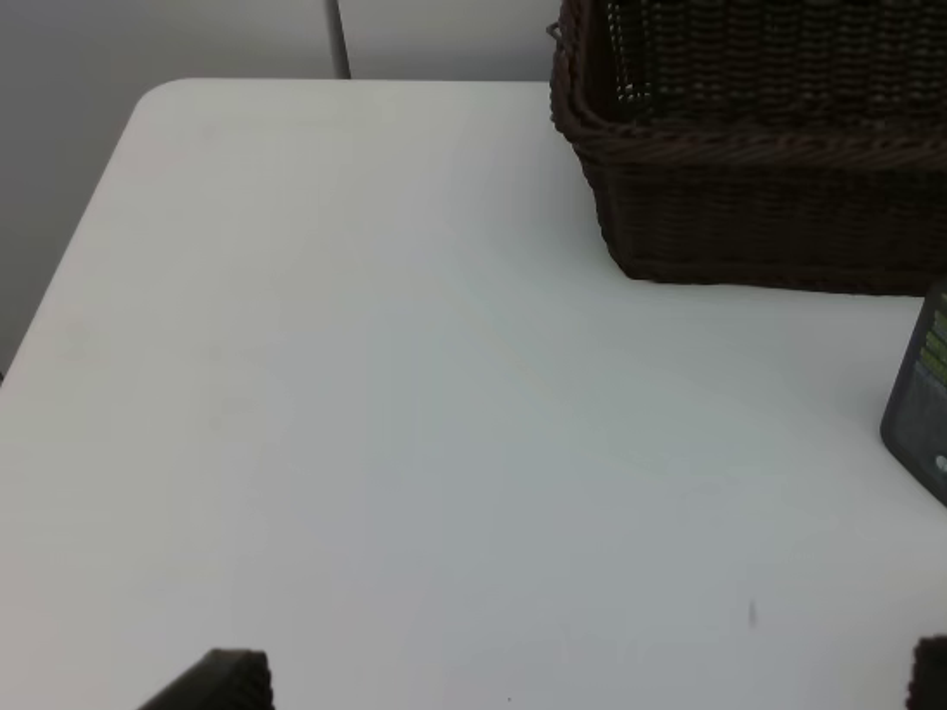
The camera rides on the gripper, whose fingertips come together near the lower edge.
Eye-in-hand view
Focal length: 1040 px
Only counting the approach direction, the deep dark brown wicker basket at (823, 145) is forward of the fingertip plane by 0.372 meters.
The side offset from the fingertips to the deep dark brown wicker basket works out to 0.114 meters to the right.
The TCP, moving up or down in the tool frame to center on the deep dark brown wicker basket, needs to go 0.005 meters up.
